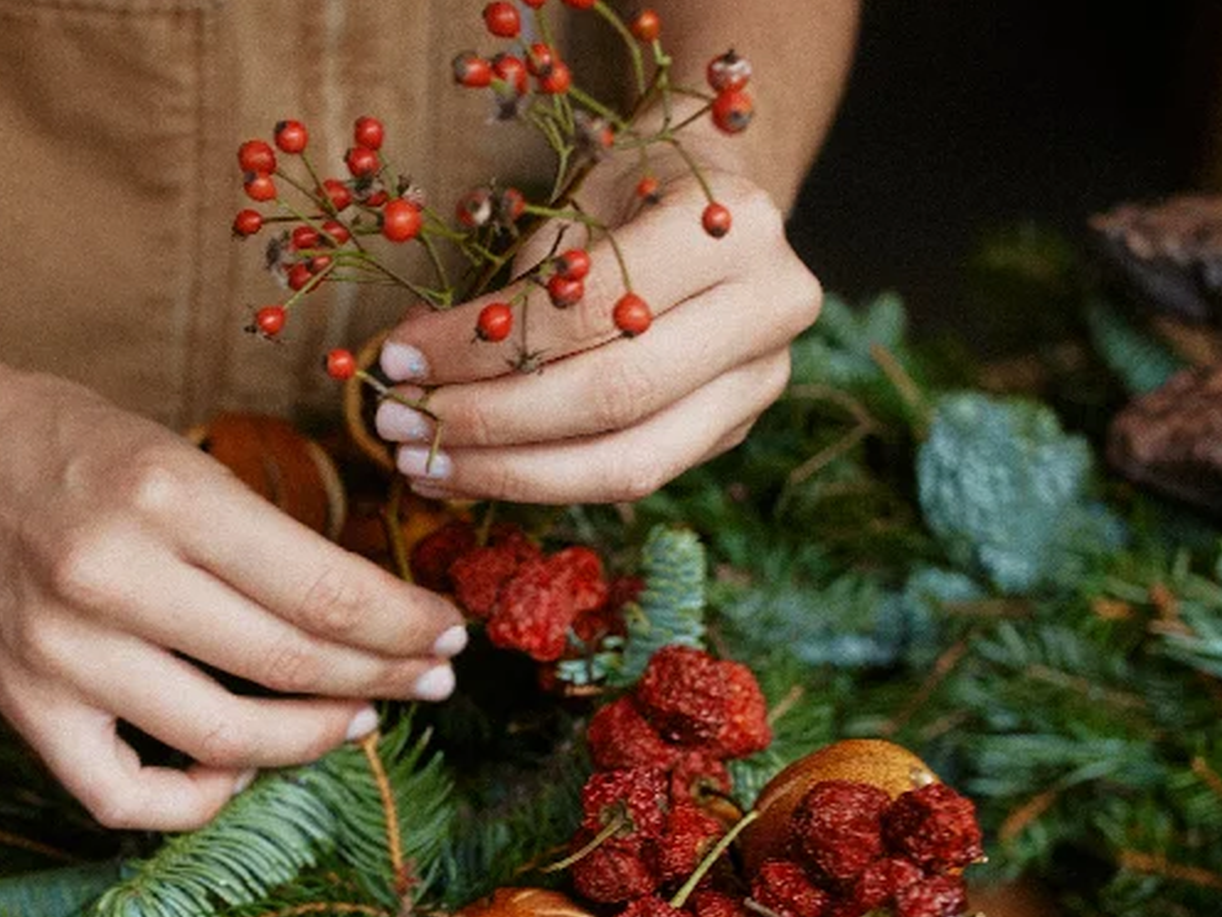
the cluster of dried red berries seen at (x=486, y=220) z-depth = 690 mm
the surface at (x=1164, y=851) camera depth = 820 mm
the cluster of dried red berries seen at (x=486, y=220) distance from the surface at (x=1164, y=851) = 292 mm
Distance (the surface at (x=149, y=114), the surface at (x=97, y=80)) = 21 mm
